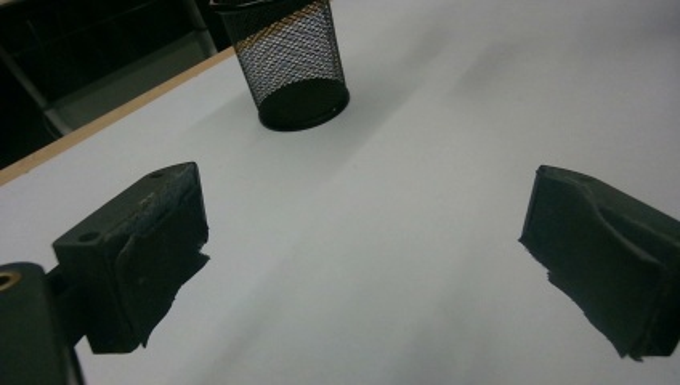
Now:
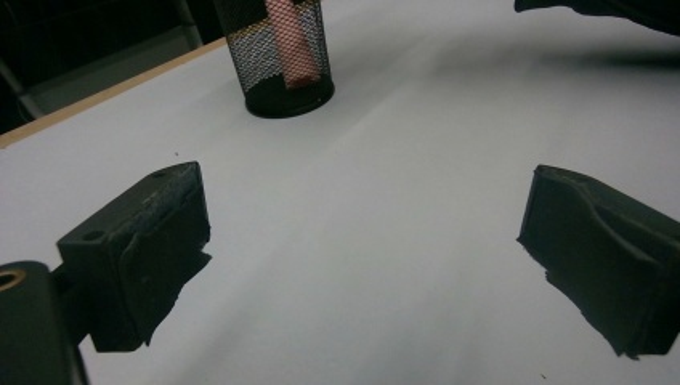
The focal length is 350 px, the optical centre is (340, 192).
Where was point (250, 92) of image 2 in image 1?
[263, 104]
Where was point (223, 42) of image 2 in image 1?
[232, 51]
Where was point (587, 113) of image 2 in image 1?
[627, 112]
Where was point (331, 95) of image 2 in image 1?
[346, 104]
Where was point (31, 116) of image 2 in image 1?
[58, 132]
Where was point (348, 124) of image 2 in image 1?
[366, 135]
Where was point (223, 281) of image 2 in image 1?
[243, 315]
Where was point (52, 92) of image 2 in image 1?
[74, 105]
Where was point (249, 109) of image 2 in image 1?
[263, 123]
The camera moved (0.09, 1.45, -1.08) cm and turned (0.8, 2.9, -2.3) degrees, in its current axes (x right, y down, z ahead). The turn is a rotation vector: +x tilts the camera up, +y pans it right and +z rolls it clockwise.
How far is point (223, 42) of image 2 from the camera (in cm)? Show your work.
Match in image 1: (232, 51)
Lens distortion: small
With the camera's turn undone = (232, 51) rotated by (-0.8, -2.9, 2.3) degrees = (219, 50)
Parallax in y = 50 - 42 = 8 px, too small to triangulate
Depth ≈ 53.5 cm
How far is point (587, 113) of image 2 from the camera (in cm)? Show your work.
Match in image 1: (627, 112)
Lens distortion: small
With the camera's turn undone = (627, 112) rotated by (-0.8, -2.9, 2.3) degrees = (601, 131)
Parallax in y = 131 - 113 = 18 px
Pixels from centre = 131 - 192 = -61 px
Depth = (focal length × move down - pixels from centre × move ahead) / parallax = (350 × 1.45 - (-61) × (-1.08)) / 18 = (507.5 - 65.88) / 18 = 441.62 / 18 = 24.5 cm
